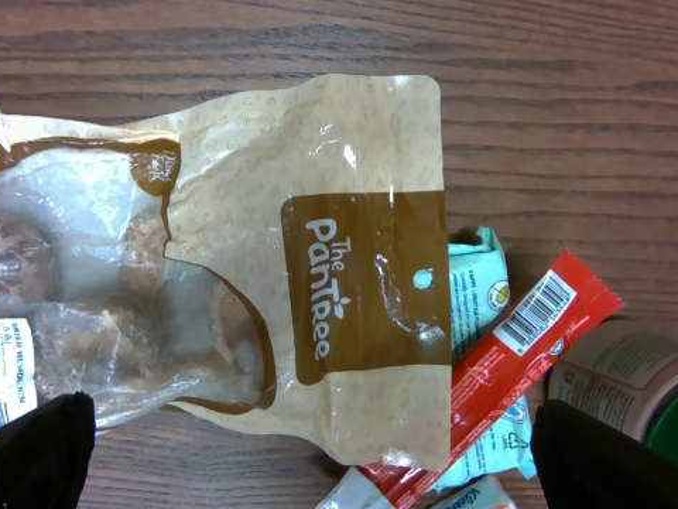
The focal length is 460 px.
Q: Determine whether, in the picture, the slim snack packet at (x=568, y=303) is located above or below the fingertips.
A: Above
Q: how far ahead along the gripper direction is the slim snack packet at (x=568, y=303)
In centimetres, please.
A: ~8.0 centimetres
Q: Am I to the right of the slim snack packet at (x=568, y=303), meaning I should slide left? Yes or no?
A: No
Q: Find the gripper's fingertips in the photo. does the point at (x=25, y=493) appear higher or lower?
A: Lower
